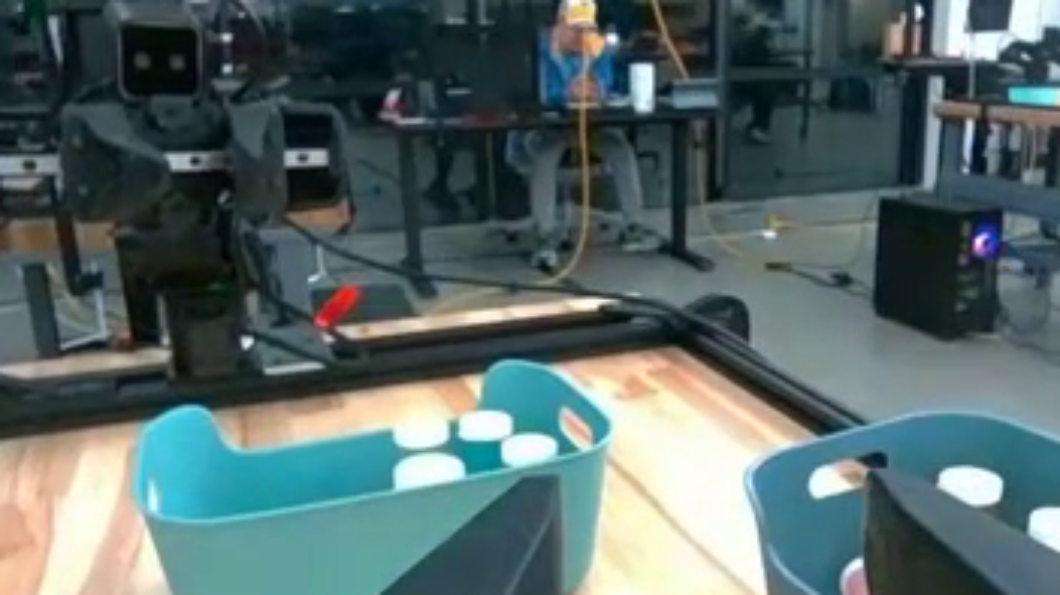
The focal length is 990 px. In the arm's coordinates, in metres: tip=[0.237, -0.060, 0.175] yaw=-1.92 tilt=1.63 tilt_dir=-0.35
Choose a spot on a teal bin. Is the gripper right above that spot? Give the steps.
Teal bin: pixel (288, 533)
Where the gripper would land: below the picture
Error right in the picture ≈ -0.144 m
Error up in the picture ≈ 0.237 m
Picture right, in the arm's axes = (cos(yaw), sin(yaw)) = (cos(-1.92), sin(-1.92)) = (-0.342, -0.940)
Picture up, in the arm's axes = (-sin(yaw), cos(yaw)) = (0.940, -0.342)
Move = error right × picture right + error up × picture up = -0.144 × (-0.342, -0.940) + 0.237 × (0.940, -0.342) = (0.272, 0.054) m
Goal = tip + move = (0.237, -0.060) + (0.272, 0.054) = (0.509, -0.006) m
Length of the move = √(0.272² + 0.054²) = 0.277 m
Lined up (within 0.02 m)? 0.277 ≥ 0.02, so no
